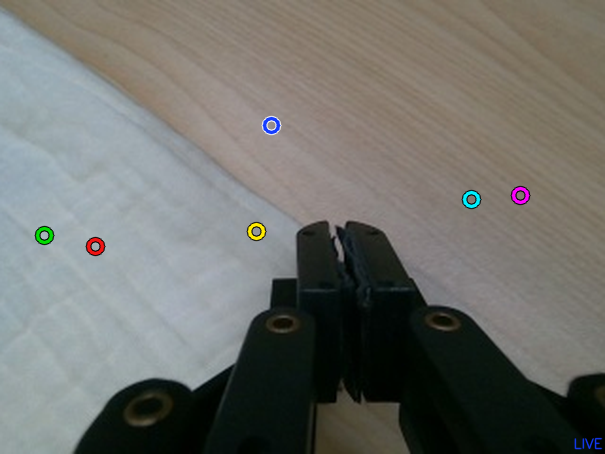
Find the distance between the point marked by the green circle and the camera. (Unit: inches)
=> 4.9
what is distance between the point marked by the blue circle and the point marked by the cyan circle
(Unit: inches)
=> 2.7
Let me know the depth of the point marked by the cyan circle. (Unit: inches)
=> 4.9
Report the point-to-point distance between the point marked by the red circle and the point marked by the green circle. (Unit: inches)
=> 0.7
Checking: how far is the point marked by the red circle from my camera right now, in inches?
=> 4.8
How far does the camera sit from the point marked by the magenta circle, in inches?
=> 4.9
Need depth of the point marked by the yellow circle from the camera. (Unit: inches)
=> 4.8
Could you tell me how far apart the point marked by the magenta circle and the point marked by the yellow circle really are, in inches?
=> 3.2
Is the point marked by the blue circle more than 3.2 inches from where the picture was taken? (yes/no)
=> yes
